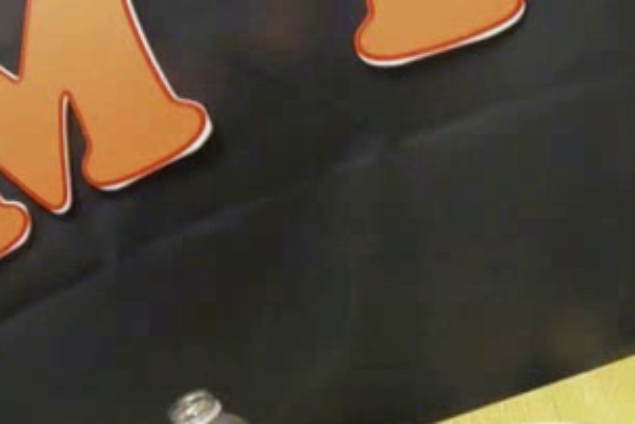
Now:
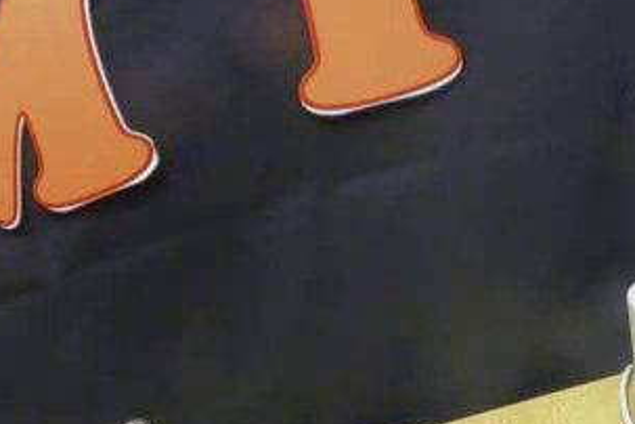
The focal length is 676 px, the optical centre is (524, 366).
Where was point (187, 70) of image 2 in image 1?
[234, 33]
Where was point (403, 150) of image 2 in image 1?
[471, 97]
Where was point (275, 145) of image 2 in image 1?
[335, 102]
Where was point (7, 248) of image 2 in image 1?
[59, 234]
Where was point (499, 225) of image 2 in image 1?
[582, 171]
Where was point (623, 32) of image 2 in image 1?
out of view
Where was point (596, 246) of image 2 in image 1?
out of view
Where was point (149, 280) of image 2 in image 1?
[212, 255]
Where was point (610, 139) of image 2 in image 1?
out of view
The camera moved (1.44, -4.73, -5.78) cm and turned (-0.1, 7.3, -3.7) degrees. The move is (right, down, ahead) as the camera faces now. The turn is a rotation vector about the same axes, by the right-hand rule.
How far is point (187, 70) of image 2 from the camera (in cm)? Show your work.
In image 1: (234, 33)
Lens distortion: too large to triangulate
Depth by eye ≈ 54.9 cm
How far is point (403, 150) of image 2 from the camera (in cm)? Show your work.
In image 1: (471, 97)
Lens distortion: too large to triangulate
Depth by eye ≈ 64.0 cm
